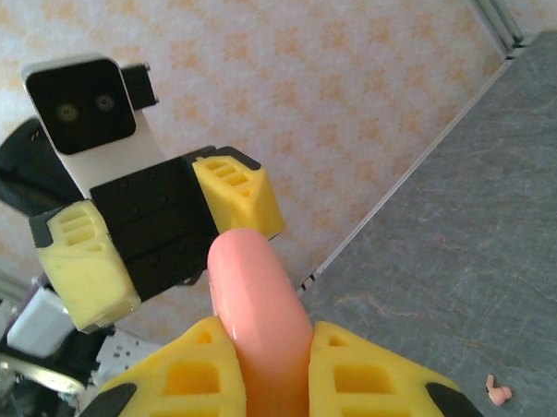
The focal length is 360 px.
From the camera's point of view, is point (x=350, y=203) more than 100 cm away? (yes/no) no
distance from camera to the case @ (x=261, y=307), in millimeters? 83
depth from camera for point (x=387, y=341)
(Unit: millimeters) 536
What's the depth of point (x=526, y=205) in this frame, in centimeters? 49.4
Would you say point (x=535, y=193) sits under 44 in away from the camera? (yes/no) yes
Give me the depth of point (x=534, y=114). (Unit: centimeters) 57.4
